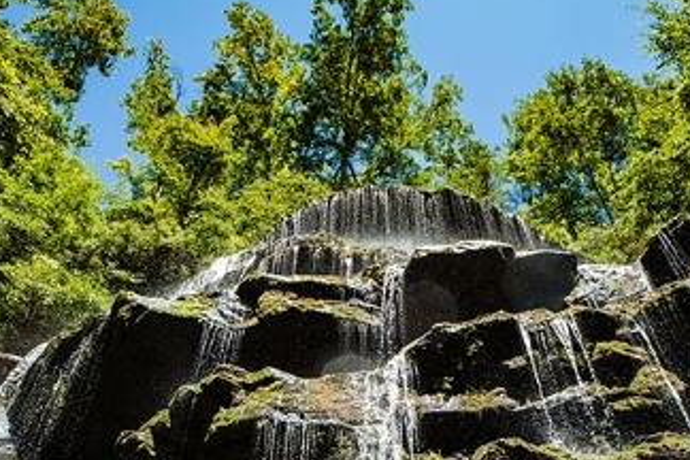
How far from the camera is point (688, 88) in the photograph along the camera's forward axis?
52.7 feet

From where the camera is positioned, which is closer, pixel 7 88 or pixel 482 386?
pixel 482 386

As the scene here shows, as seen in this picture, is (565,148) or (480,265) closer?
(480,265)

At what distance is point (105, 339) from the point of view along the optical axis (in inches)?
472

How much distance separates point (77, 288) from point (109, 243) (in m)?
4.24

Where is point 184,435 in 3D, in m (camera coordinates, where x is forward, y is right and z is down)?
(9.55, -2.35, 3.05)

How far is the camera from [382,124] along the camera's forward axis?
99.0 feet

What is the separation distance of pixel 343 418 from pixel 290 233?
11076 mm

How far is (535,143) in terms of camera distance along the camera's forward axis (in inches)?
1174

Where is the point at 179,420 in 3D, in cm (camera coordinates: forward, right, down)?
(962, -241, 284)

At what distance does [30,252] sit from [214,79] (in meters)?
12.3

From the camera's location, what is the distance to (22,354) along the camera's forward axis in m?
19.0

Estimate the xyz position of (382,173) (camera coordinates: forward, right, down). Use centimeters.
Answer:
(3081, 181, -236)

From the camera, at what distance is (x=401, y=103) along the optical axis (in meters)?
30.3

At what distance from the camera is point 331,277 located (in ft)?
45.2

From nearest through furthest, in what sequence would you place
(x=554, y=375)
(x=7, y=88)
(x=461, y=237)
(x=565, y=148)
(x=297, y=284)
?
(x=554, y=375)
(x=297, y=284)
(x=7, y=88)
(x=461, y=237)
(x=565, y=148)

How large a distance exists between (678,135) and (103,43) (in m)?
26.2

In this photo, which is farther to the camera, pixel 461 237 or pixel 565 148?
pixel 565 148

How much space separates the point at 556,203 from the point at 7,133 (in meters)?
21.1

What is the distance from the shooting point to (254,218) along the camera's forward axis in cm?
2462

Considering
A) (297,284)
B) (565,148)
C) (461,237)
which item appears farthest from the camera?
(565,148)

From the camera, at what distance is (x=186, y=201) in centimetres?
2492

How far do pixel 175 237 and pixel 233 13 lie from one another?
11632 millimetres
